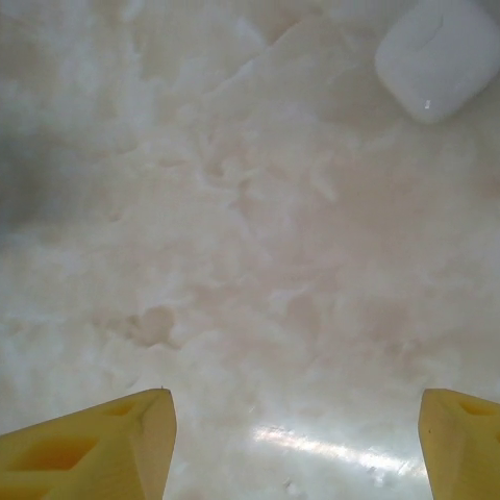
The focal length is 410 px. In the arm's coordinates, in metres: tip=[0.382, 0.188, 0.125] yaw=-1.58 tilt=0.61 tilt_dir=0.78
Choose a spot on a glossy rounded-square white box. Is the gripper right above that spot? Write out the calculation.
Glossy rounded-square white box: pixel (441, 57)
Spot straight below the gripper: (402, 321)
Error right in the picture: about 0.020 m
Error up in the picture: about 0.111 m
Picture right, in the arm's axes = (cos(yaw), sin(yaw)) = (cos(-1.58), sin(-1.58)) = (-0.009, -1.000)
Picture up, in the arm's axes = (-sin(yaw), cos(yaw)) = (1.000, -0.009)
Move = error right * picture right + error up * picture up = 0.020 * (-0.009, -1.000) + 0.111 * (1.000, -0.009) = (0.111, -0.021) m
New position = tip + move = (0.382, 0.188) + (0.111, -0.021) = (0.493, 0.167) m
Length of the move = sqrt(0.111^2 + (-0.021)^2) = 0.113 m
Lined up (within 0.02 m)? 0.113 >= 0.02, so no
